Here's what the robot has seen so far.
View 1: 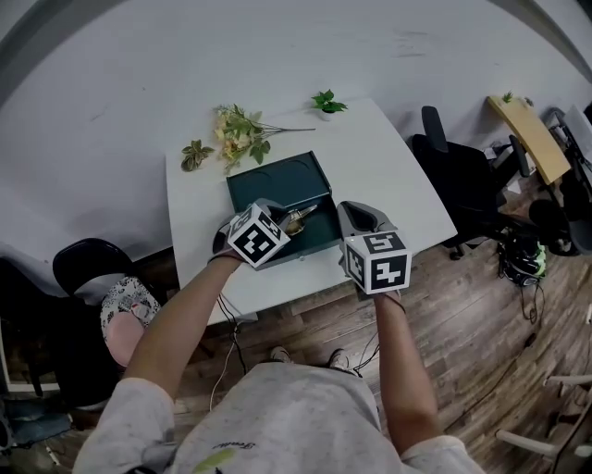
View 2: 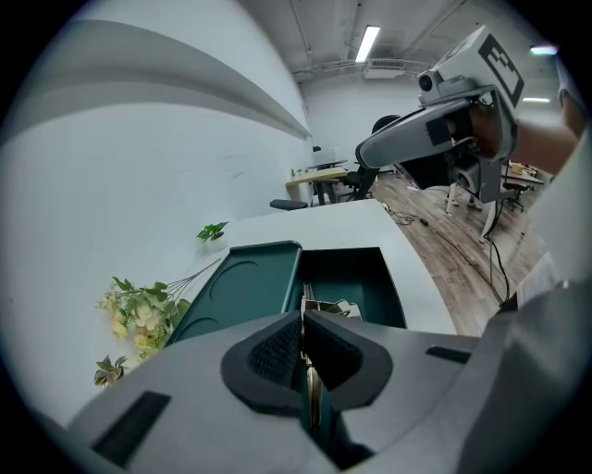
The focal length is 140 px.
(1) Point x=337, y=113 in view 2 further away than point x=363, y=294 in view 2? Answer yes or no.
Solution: Yes
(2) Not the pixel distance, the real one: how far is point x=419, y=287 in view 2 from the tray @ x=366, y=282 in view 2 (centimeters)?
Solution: 8.2
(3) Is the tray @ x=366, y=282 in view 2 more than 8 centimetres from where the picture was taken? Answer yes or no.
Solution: Yes
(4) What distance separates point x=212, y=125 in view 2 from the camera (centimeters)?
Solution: 48.4
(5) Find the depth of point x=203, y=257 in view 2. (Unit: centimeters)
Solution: 41.1
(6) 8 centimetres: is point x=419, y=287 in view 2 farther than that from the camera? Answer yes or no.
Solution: Yes
